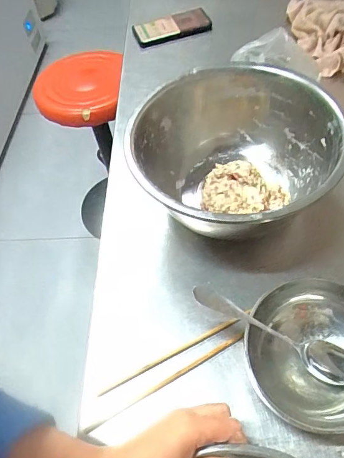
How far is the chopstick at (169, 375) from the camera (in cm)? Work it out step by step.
Endpoints: (79, 429), (239, 331)
Real size ≈ 21.6 cm
Apparent size = sqrt((239 - 79)^2 + (429 - 331)^2) = 188 px
Focal length ≈ 380 px
Distance = focal length * real size / apparent size = 380 * 21.6 / 188 = 43.7 cm
